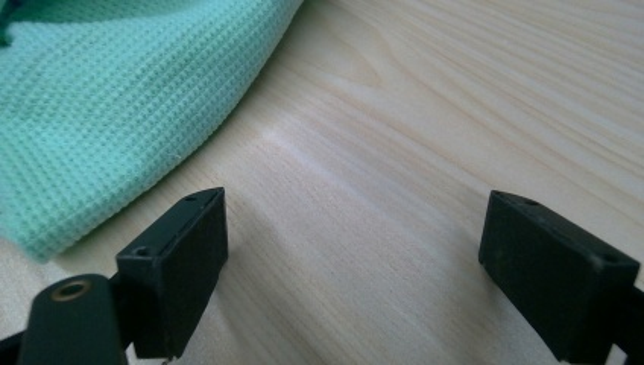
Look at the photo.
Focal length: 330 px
- camera range to the green cloth @ (114, 99): 11.5 cm
- camera range to pixel (415, 314): 9.6 cm
- camera range to pixel (579, 174): 11.7 cm
- camera range to pixel (251, 181): 11.8 cm
